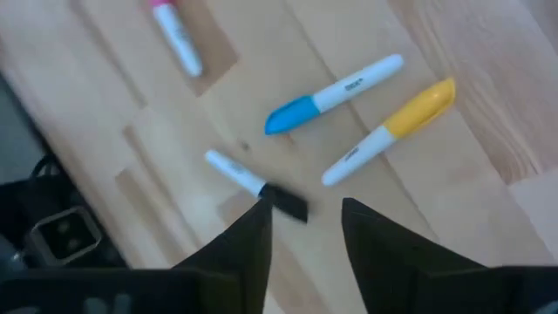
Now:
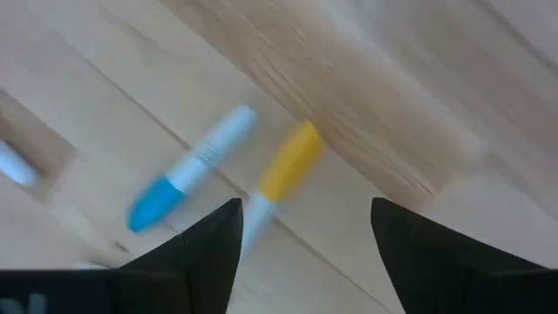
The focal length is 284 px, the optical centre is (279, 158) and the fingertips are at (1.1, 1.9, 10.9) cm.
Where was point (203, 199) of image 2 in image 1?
[328, 123]
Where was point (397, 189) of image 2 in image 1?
[503, 158]
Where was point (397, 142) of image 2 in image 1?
[520, 117]
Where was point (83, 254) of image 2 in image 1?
[212, 143]
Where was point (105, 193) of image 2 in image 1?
[250, 99]
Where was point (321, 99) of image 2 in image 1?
[464, 65]
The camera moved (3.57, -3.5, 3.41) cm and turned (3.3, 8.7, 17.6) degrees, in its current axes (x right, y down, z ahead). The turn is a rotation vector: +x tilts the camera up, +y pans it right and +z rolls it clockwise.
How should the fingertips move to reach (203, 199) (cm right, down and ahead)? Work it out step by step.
Same point in image 1: (328, 123)
Lens distortion: small
Corrected for the turn = (328, 123) rotated by (-3.3, -8.7, -17.6) degrees = (275, 133)
Parallax in x = 275 - 203 = 72 px
Pixels from centre = 275 - 279 = -4 px
Depth = (focal length · move right - pixels from centre · move ahead) / parallax = (284 · 3.57 - (-4) · 3.41) / 72 = (1013.88 - (-13.64)) / 72 = 1027.52 / 72 = 14.3 cm
Right of the camera = (x - centre x) · depth / focal length = (203 - 279) · 14.3 / 284 = -3.8 cm
Down from the camera = (y - centre y) · depth / focal length = (199 - 158) · 14.3 / 284 = 2.1 cm
Offset = (right, down, depth) - fingertips = (-3.8, 2.1, 14.3) - (1.1, 1.9, 10.9) = (-4.9, 0.2, 3.4) cm
Between the fingers? no
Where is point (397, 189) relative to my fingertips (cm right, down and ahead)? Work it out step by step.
Same point in image 1: (503, 158)
Lens distortion: small
Corrected for the turn = (503, 158) rotated by (-3.3, -8.7, -17.6) degrees = (433, 119)
Parallax in y = 119 - 189 = -70 px
Pixels from centre = 119 - 158 = -39 px
Depth = (focal length · move down - pixels from centre · move ahead) / parallax = (284 · (-3.5) - (-39) · 3.41) / (-70) = (-994 - (-132.99)) / (-70) = -861.01 / (-70) = 12.3 cm
Right of the camera = (x - centre x) · depth / focal length = (397 - 279) · 12.3 / 284 = 5.1 cm
Down from the camera = (y - centre y) · depth / focal length = (189 - 158) · 12.3 / 284 = 1.3 cm
Offset = (right, down, depth) - fingertips = (5.1, 1.3, 12.3) - (1.1, 1.9, 10.9) = (4.0, -0.6, 1.4) cm
Between the fingers? maybe
